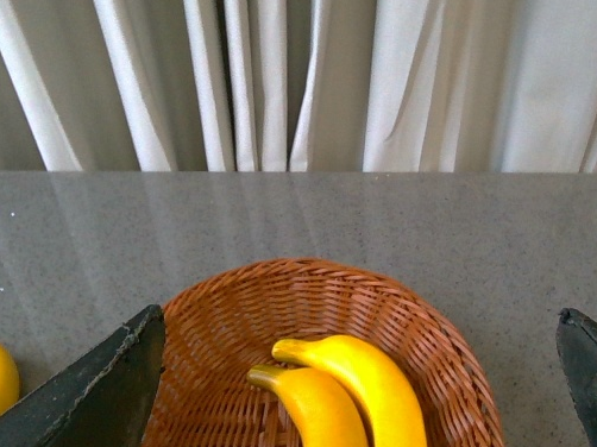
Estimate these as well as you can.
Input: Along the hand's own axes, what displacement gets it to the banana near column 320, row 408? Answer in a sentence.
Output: The fingertips will meet the banana near column 320, row 408 after a gripper-frame move of 1.0 cm left, 17.6 cm down and 11.4 cm forward.
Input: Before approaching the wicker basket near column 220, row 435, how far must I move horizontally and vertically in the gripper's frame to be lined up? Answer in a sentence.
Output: Aligning the claw with the wicker basket near column 220, row 435 in the tool frame takes 7.6 cm left and 21.3 cm down.
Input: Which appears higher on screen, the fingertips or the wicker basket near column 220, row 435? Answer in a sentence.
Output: In the photo, the fingertips appear higher than the wicker basket near column 220, row 435.
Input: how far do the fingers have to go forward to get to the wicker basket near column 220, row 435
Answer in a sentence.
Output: The approach depth from the fingertips to the wicker basket near column 220, row 435 is about 12.0 cm.
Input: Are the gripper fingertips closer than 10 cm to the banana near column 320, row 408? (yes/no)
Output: no
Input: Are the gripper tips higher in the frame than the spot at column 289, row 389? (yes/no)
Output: Yes.
